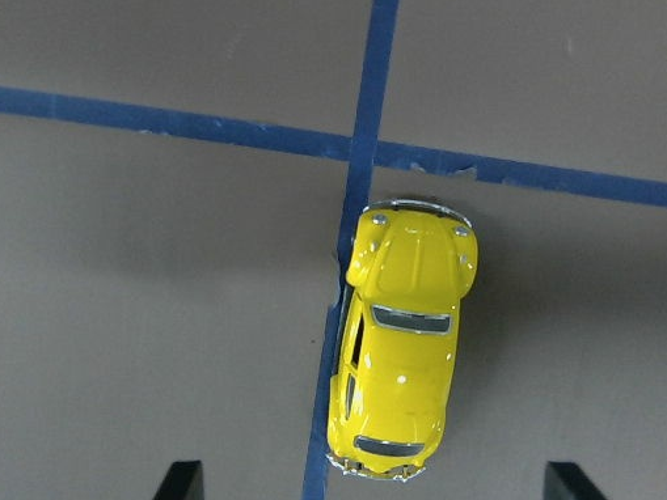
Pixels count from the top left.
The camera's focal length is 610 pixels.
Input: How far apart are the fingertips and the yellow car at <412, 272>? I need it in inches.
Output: Roughly 3.3 inches.
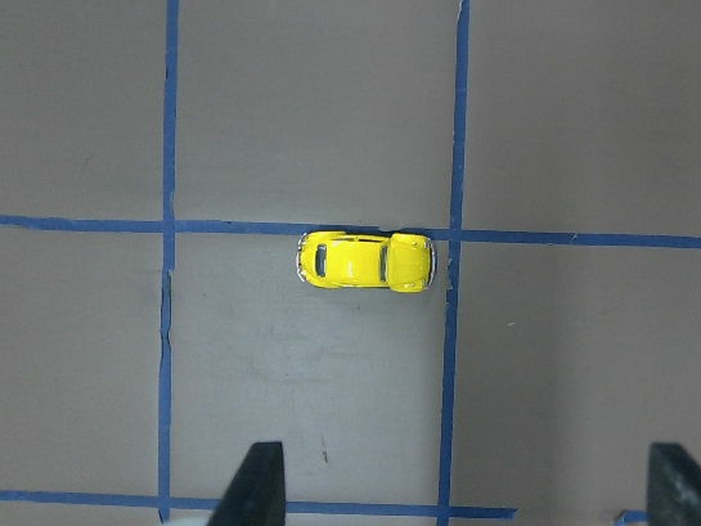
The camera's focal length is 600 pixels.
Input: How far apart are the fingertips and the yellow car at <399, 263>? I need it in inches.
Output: Roughly 12.5 inches.
